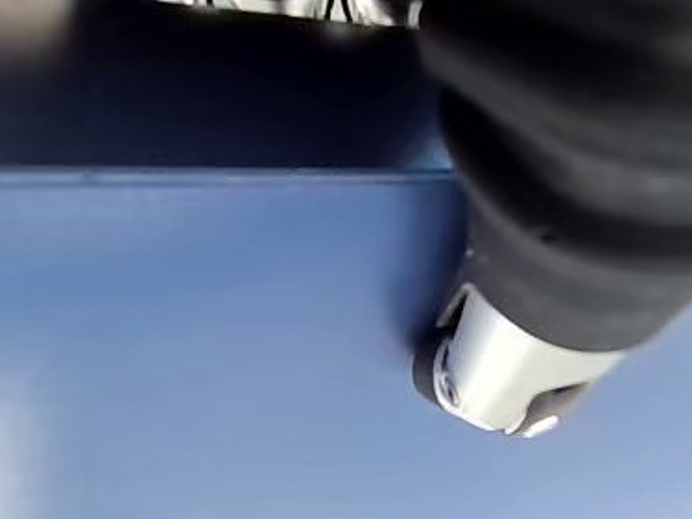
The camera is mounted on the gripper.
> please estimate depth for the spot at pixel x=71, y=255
70 mm.
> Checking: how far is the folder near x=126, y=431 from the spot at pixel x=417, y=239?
59 mm.
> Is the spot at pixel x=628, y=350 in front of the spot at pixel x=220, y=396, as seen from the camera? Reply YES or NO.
YES.
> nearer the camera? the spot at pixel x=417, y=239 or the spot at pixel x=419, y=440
The spot at pixel x=417, y=239.
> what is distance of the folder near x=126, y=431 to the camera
94 mm.
